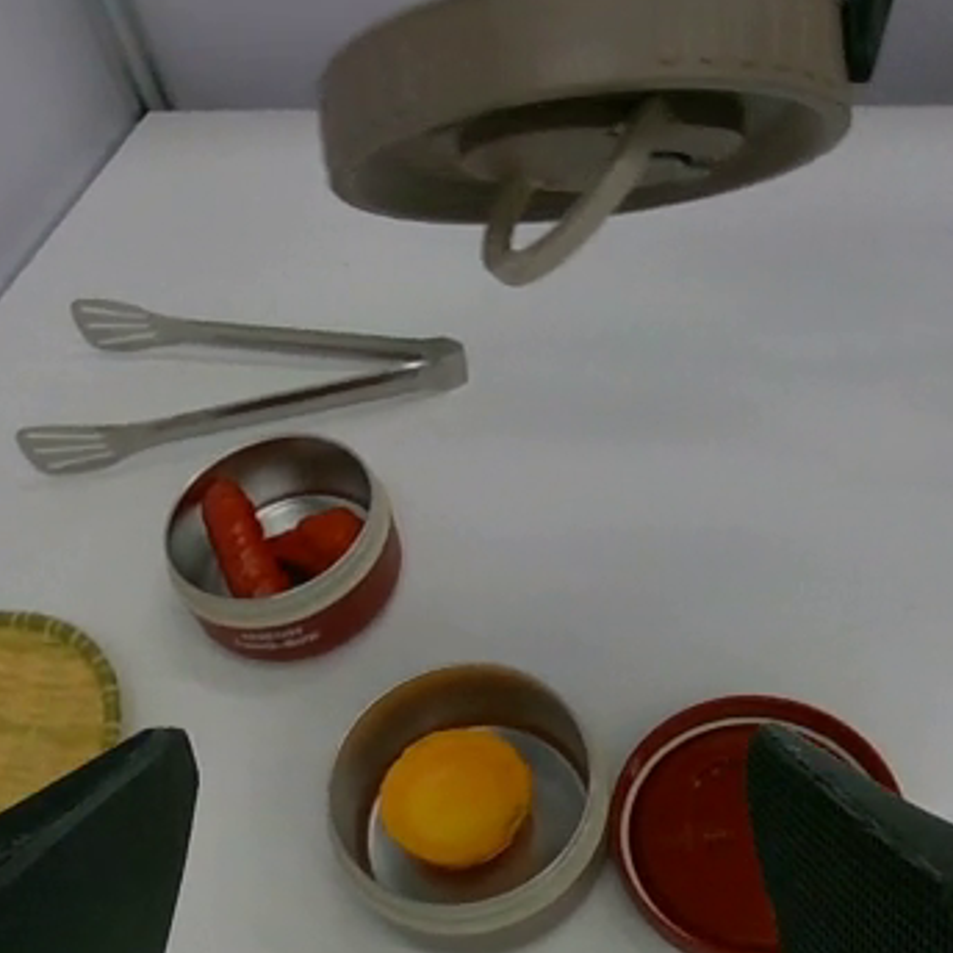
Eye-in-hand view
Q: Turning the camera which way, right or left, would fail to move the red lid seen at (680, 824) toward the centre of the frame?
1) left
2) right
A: 1
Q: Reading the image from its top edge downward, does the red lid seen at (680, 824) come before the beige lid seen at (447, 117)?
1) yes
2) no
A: 2
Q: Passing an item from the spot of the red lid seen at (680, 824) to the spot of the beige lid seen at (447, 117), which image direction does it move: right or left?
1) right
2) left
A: 2
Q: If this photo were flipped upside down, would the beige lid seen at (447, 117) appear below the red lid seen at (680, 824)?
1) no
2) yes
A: 2
